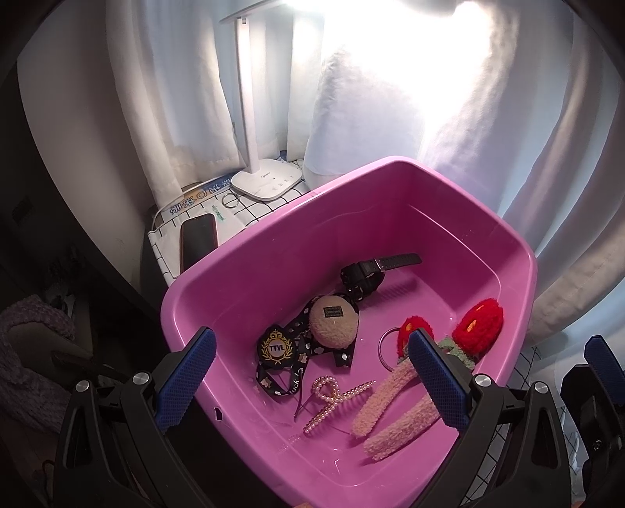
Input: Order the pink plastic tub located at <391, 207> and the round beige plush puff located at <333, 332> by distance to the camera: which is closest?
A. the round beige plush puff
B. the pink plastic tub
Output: A.
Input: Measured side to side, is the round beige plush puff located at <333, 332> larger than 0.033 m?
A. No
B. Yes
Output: B.
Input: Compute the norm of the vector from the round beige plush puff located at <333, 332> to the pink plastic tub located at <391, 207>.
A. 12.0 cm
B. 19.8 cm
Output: B.
